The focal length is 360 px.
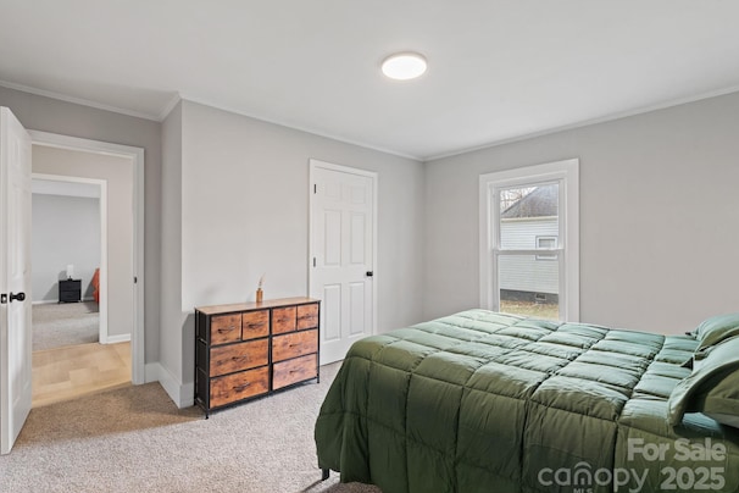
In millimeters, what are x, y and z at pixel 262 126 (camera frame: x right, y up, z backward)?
(-1013, 1136, -3444)

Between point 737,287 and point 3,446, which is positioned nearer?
point 3,446

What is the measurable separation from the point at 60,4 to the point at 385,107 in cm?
223

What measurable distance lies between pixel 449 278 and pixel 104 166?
4642mm

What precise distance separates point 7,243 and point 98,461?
1437 millimetres

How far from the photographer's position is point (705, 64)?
250 cm

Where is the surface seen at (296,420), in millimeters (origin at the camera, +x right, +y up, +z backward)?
(-542, -1293, -2691)

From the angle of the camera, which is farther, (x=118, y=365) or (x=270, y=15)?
(x=118, y=365)

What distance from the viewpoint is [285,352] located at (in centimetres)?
316

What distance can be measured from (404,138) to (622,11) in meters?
2.42

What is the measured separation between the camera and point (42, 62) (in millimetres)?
2418

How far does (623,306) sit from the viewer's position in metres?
3.39

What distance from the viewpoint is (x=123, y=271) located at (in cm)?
484

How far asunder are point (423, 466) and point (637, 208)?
3091 millimetres

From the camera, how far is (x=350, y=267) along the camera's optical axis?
4225mm

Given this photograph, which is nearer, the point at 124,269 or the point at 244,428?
the point at 244,428

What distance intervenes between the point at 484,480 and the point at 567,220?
309cm

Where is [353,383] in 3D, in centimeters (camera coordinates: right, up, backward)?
(-9, -72, -190)

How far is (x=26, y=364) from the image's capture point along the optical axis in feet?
8.86

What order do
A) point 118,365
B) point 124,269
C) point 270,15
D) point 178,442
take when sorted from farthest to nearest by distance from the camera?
point 124,269, point 118,365, point 178,442, point 270,15

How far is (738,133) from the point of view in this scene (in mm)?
2861

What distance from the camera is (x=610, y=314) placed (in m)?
3.47

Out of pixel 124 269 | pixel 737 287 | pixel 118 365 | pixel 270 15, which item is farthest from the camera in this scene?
pixel 124 269
